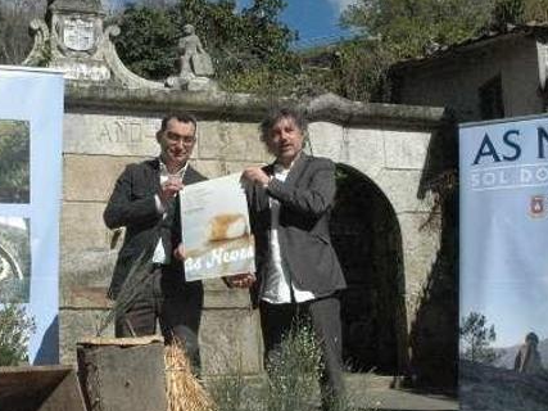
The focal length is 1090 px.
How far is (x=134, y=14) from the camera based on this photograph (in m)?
28.4

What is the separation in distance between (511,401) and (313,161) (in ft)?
8.78

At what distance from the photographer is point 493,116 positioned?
1485 cm

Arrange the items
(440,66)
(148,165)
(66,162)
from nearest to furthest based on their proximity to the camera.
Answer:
(148,165) < (66,162) < (440,66)

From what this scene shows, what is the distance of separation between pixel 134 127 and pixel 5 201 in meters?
3.51

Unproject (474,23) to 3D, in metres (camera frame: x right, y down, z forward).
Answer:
(4.55, -4.13, 24.91)

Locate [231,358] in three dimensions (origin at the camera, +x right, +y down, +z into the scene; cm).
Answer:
(-33, 120, 855)

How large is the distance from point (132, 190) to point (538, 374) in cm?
317

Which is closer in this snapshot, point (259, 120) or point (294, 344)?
point (294, 344)

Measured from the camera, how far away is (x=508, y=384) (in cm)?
706

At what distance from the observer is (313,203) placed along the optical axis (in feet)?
16.4

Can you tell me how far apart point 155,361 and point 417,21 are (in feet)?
80.7

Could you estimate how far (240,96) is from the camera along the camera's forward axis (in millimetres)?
9437

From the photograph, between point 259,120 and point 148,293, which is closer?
point 148,293

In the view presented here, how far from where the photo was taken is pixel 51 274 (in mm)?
5680

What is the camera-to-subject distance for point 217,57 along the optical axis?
25.3 metres

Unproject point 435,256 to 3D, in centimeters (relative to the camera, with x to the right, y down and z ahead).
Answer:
(148, 47, 1008)

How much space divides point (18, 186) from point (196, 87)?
5.69 metres

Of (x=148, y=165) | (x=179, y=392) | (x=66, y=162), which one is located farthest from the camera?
(x=66, y=162)

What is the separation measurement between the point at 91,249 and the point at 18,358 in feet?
14.0

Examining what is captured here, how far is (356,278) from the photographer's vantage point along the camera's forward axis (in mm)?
10614

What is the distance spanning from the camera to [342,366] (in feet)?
16.4

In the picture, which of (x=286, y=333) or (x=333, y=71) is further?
(x=333, y=71)
